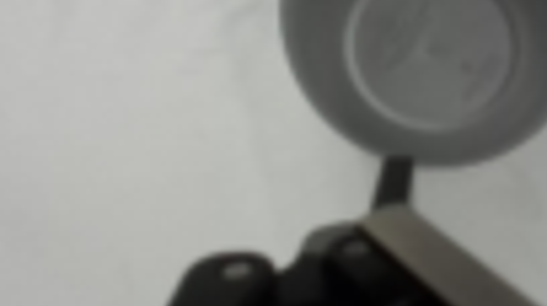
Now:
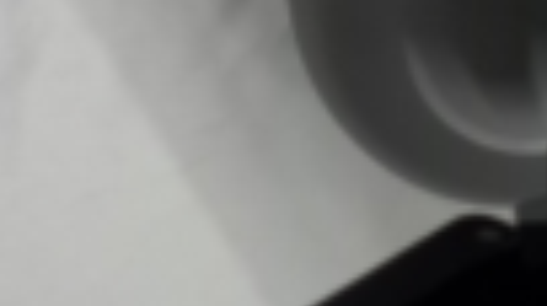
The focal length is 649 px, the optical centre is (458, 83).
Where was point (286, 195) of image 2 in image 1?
[243, 118]
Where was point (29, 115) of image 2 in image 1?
[77, 10]
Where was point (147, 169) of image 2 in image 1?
[149, 71]
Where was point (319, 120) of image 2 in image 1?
[280, 71]
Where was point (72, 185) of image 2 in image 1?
[92, 67]
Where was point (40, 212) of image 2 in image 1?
[63, 80]
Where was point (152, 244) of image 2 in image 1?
[137, 126]
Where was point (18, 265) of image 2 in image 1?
[36, 114]
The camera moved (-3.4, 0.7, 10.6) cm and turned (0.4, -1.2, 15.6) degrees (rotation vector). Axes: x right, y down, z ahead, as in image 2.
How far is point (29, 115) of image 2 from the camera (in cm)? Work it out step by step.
In image 1: (77, 10)
Lens distortion: small
Corrected for the turn = (77, 10) rotated by (-0.4, 1.2, -15.6) degrees = (90, 117)
Shift in x = 90 - 29 = 61 px
Pixels from centre = 90 - 458 = -368 px
Depth = (focal length * move right - pixels from centre * move ahead) / shift = (649 * (-3.4) - (-368) * 10.6) / 61 = (-2206.6 - (-3900.8)) / 61 = 1694.2 / 61 = 27.8 cm
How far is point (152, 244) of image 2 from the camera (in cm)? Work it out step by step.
In image 1: (137, 126)
Lens distortion: small
Corrected for the turn = (137, 126) rotated by (-0.4, 1.2, -15.6) degrees = (177, 212)
Shift in y = 212 - 244 = -32 px
Pixels from centre = 212 - 83 = 129 px
Depth = (focal length * move down - pixels from centre * move ahead) / shift = (649 * 0.7 - 129 * 10.6) / (-32) = (454.3 - 1367.4) / (-32) = -913.1 / (-32) = 28.5 cm
